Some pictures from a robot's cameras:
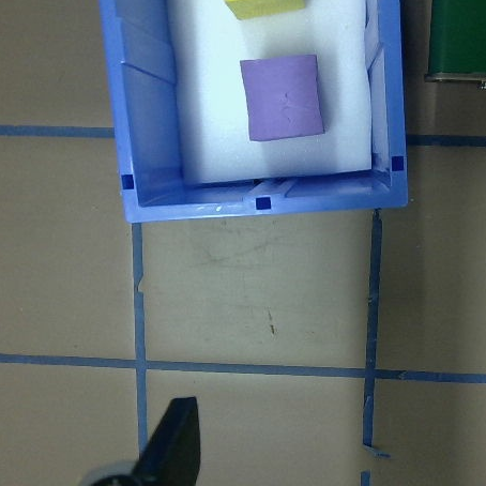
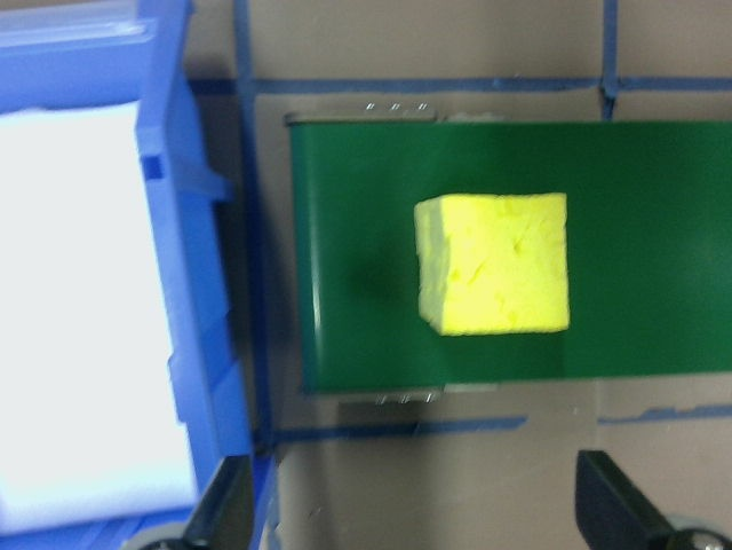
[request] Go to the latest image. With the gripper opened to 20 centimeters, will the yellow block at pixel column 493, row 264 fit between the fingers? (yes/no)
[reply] Yes
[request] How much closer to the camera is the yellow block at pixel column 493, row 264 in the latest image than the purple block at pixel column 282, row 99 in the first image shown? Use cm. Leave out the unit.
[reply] 12.9
